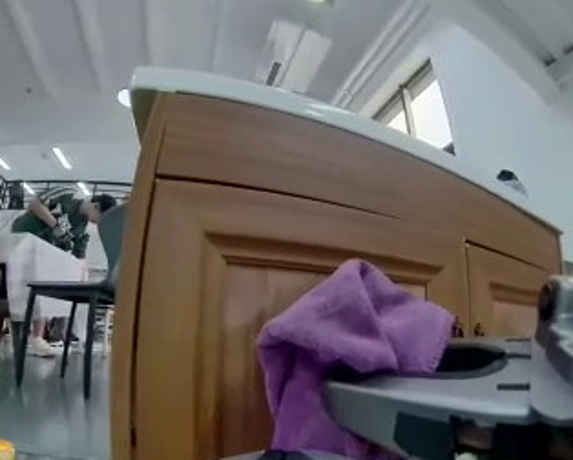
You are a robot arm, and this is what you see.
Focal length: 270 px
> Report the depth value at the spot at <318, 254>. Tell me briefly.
In camera coordinates, the spot at <318, 254> has a depth of 19.6 centimeters.
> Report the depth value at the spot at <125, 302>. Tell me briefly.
In camera coordinates, the spot at <125, 302> has a depth of 14.2 centimeters.
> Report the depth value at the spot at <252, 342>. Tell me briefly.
In camera coordinates, the spot at <252, 342> has a depth of 16.5 centimeters.
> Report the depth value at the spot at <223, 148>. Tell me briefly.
In camera coordinates, the spot at <223, 148> has a depth of 19.7 centimeters.
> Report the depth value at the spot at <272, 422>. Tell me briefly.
In camera coordinates, the spot at <272, 422> has a depth of 14.9 centimeters.
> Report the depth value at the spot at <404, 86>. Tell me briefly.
In camera coordinates, the spot at <404, 86> has a depth of 462.6 centimeters.
